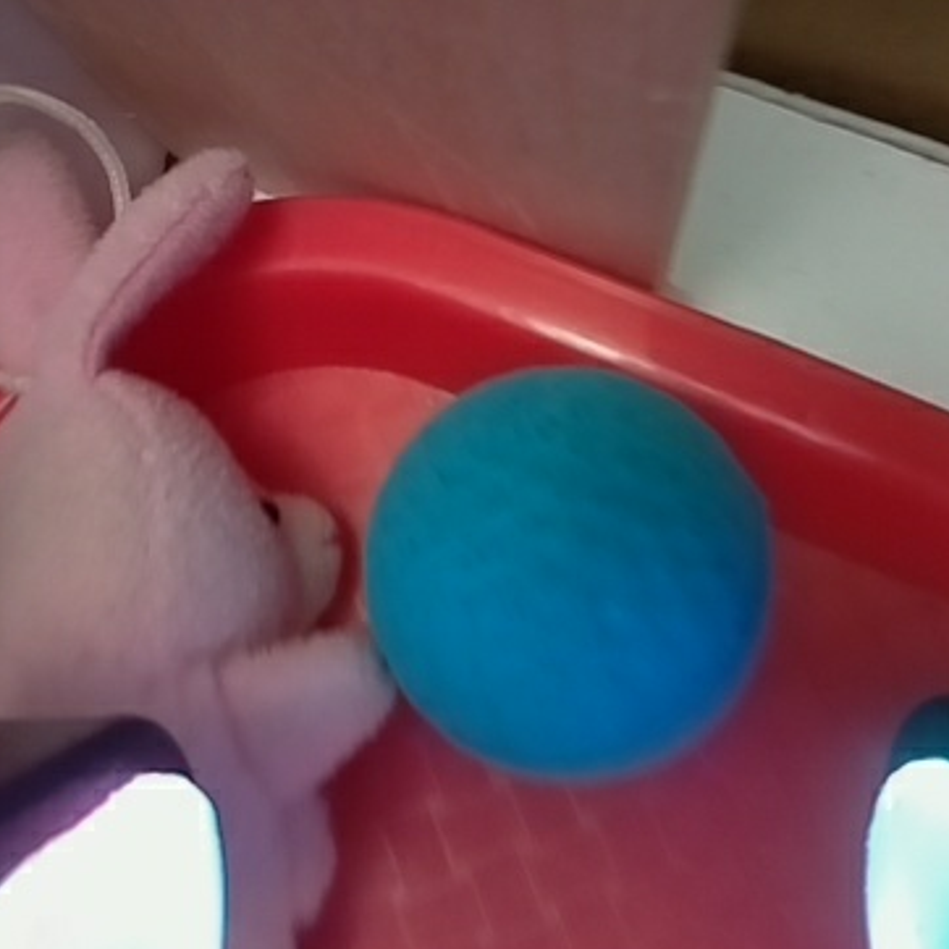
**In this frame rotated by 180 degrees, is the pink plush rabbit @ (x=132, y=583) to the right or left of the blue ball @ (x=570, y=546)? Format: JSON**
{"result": "right"}

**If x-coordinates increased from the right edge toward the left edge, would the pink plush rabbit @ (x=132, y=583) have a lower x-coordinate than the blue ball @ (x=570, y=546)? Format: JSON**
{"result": "no"}

